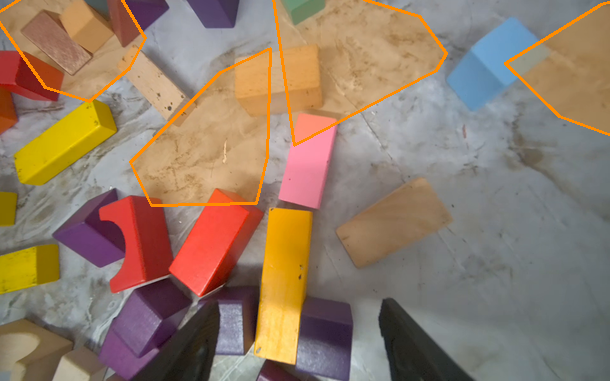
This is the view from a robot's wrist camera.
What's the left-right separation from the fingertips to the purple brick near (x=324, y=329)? 13 millimeters right.
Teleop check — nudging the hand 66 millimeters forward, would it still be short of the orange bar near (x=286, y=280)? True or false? False.
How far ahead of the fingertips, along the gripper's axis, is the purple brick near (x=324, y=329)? 12 millimeters.
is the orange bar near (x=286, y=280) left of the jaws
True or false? True.
